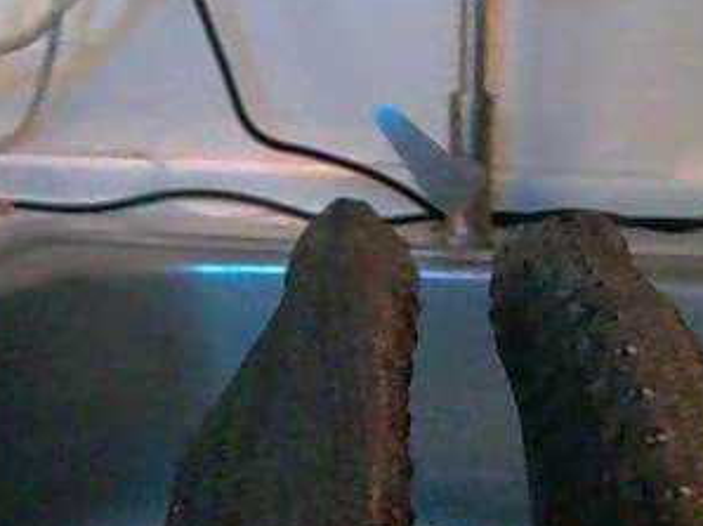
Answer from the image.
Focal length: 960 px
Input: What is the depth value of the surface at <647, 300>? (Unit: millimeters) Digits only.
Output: 82
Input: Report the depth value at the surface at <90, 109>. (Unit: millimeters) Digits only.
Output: 601
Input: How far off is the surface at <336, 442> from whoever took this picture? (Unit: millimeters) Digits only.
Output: 65
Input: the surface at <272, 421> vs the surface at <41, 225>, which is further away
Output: surface at <41, 225>
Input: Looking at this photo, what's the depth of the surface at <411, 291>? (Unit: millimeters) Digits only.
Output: 93
